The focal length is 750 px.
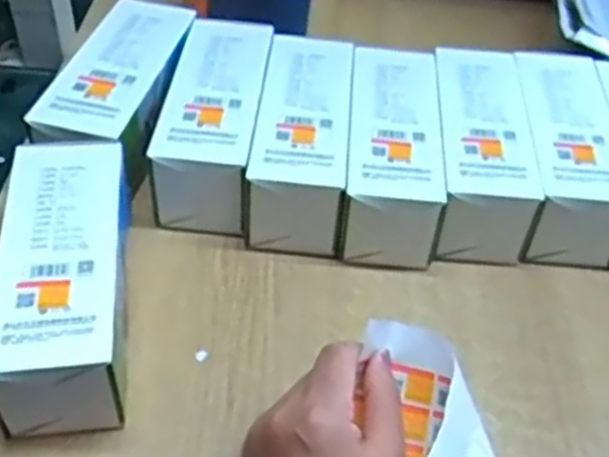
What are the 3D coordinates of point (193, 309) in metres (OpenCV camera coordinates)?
(-0.076, 0.055, 0.517)

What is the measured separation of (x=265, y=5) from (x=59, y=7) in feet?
0.608

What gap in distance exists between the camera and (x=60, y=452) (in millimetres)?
440

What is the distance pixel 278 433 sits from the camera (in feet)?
1.262

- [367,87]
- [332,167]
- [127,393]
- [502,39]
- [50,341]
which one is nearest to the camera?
[50,341]

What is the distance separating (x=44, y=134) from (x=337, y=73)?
22.7 centimetres

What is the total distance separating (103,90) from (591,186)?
1.193 ft

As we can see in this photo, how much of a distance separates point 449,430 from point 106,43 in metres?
0.406

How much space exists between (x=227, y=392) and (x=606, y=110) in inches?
14.52

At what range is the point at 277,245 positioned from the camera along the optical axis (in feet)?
1.836

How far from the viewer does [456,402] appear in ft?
1.284

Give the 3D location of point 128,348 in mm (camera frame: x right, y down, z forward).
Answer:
(-113, 77, 487)

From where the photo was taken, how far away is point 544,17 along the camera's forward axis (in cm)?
82.9

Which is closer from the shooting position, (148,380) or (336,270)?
(148,380)

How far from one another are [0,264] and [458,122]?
333 mm

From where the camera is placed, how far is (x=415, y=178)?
0.520 m

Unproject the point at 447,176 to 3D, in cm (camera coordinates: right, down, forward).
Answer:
(10.2, -3.7, 52.6)

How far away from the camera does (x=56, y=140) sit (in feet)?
1.742

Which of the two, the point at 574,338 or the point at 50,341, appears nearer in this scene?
the point at 50,341

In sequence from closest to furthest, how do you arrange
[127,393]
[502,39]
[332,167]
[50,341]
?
[50,341] → [127,393] → [332,167] → [502,39]

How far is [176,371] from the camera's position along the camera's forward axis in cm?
48.2

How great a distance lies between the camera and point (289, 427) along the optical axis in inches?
14.97

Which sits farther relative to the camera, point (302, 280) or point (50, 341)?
point (302, 280)
